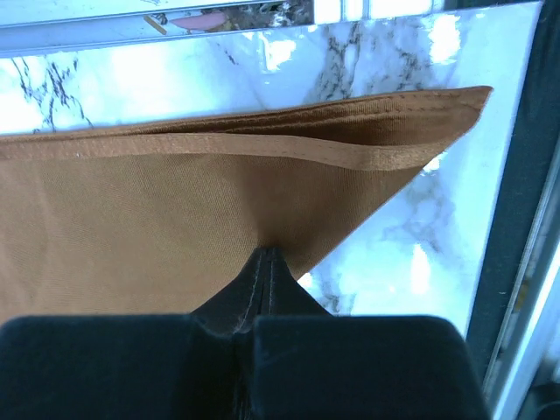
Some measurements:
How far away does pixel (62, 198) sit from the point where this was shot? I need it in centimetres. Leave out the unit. 15.7
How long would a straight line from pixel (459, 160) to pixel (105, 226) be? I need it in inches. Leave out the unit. 6.0
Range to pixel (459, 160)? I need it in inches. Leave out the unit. 4.7
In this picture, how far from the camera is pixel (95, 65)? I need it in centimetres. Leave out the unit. 12.5
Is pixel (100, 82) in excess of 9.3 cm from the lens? Yep
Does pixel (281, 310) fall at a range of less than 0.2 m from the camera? Yep
